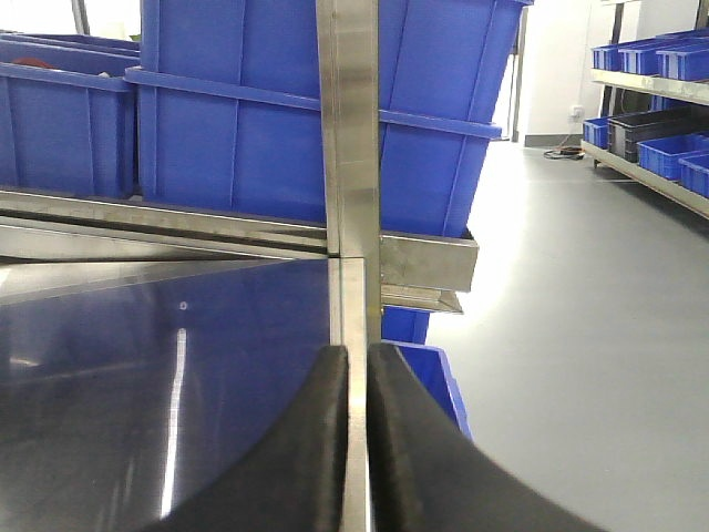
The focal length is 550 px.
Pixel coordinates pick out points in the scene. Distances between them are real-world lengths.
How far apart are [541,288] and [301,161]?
1.904 m

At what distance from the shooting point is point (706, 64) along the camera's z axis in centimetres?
313.0

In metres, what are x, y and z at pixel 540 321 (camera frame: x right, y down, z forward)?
(0.715, 0.284, 2.108)

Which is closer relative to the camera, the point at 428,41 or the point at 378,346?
the point at 378,346

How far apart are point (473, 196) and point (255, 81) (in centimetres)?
31.9

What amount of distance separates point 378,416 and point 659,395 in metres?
1.863

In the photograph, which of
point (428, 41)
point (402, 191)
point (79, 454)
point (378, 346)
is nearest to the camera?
point (378, 346)

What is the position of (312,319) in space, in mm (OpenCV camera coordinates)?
(-37, 67, 510)

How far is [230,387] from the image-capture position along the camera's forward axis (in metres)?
0.414

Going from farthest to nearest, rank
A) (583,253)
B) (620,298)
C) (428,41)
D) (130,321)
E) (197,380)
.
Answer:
1. (583,253)
2. (620,298)
3. (428,41)
4. (130,321)
5. (197,380)

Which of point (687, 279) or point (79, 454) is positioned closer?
point (79, 454)

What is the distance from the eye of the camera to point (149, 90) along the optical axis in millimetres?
689

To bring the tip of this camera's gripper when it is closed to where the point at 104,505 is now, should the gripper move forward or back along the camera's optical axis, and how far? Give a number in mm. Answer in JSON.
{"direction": "forward", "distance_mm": 190}

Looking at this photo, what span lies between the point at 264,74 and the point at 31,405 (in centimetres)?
45.4

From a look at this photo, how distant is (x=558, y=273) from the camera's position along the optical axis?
8.295ft

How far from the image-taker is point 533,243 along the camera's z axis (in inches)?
114.19

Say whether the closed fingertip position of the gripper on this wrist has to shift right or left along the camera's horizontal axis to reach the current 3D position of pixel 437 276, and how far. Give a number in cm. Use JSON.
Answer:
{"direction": "right", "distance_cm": 11.1}

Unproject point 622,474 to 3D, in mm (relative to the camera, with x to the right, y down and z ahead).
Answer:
(660, 559, 1359)

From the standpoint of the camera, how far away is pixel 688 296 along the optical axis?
228.4 cm

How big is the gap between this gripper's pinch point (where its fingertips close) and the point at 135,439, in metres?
0.296

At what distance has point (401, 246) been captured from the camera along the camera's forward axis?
2.353 feet

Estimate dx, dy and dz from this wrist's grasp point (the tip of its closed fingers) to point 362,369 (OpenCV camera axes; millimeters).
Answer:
(8, 66, 313)

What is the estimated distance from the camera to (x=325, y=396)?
9.1 cm

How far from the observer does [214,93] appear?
2.220ft

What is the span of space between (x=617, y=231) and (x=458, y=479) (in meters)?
3.292

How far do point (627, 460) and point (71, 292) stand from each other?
4.524 ft
